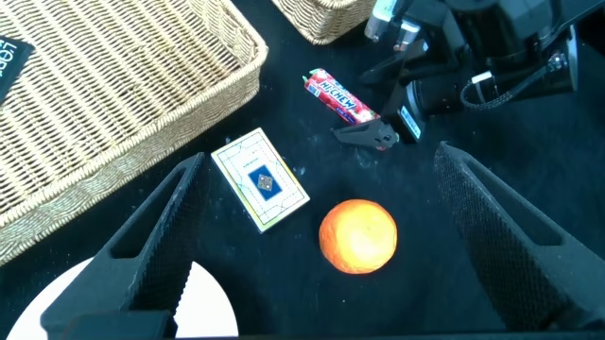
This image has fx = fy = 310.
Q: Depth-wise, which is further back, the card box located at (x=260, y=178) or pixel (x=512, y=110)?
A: Pixel (x=512, y=110)
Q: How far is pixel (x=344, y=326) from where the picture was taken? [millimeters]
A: 302 mm
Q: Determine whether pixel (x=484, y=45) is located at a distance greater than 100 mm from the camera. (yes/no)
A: Yes
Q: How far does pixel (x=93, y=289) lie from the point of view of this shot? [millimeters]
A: 65 mm
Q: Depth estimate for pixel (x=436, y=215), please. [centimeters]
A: 36.0 cm
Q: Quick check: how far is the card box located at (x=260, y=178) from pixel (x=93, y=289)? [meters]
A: 0.248 m
